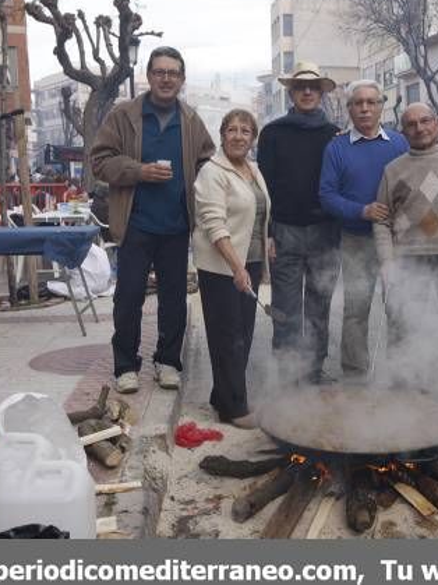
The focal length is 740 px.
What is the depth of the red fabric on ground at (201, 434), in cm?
401.6
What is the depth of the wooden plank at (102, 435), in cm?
351.9
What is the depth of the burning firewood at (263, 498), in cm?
319.9
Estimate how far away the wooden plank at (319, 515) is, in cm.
308.0
